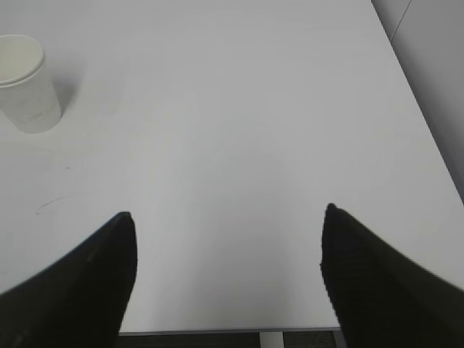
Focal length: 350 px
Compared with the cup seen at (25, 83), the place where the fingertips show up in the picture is lower.
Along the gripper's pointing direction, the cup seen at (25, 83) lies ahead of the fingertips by 26 cm.
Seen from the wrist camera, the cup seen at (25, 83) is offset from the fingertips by 20 cm to the left.
